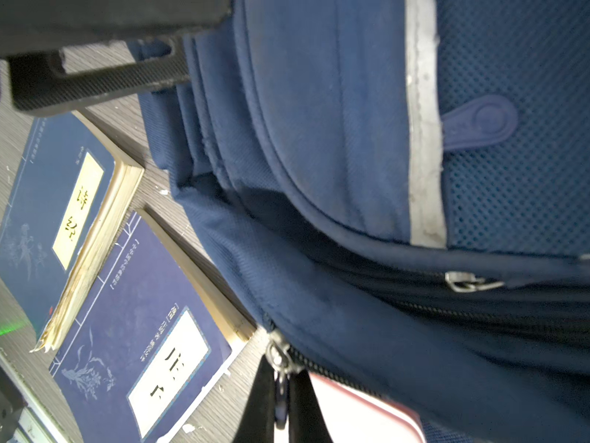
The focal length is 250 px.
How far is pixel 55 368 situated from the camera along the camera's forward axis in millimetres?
224

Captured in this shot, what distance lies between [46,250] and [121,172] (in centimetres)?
11.8

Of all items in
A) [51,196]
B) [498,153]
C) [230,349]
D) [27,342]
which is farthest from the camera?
[27,342]

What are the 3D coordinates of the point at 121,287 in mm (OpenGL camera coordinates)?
(-141, -50, -194)

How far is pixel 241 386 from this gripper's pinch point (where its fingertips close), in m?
0.112

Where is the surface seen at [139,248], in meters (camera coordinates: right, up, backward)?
(-0.122, -0.020, -0.188)

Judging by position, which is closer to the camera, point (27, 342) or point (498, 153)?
point (498, 153)

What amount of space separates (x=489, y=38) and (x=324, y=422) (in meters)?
0.097

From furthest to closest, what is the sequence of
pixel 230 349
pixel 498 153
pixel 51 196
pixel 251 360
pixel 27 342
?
pixel 27 342 > pixel 51 196 > pixel 251 360 > pixel 230 349 > pixel 498 153

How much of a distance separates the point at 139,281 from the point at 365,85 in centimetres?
20.1

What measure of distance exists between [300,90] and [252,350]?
16.6 centimetres

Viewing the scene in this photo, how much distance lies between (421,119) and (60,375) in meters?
0.339

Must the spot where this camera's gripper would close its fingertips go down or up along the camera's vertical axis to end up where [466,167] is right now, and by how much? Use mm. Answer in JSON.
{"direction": "up", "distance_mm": 64}

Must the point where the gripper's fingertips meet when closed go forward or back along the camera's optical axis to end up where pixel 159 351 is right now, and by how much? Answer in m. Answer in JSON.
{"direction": "forward", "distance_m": 0.081}

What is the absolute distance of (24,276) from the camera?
0.229 metres

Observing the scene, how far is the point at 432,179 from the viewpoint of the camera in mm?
65

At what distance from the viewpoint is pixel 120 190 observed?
188 millimetres

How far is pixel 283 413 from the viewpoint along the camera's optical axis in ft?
0.247

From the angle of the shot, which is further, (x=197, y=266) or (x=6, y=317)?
(x=6, y=317)

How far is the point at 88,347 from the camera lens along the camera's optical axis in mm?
208

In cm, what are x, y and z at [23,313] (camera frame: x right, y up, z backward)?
(-29.1, -9.2, -25.0)

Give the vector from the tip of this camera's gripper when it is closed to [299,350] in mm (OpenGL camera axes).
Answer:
(7, 4, -3)

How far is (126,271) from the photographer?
193 millimetres

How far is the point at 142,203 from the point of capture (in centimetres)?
19.8

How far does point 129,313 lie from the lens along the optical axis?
0.190 metres

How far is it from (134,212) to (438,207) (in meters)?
0.207

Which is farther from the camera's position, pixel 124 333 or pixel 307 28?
pixel 124 333
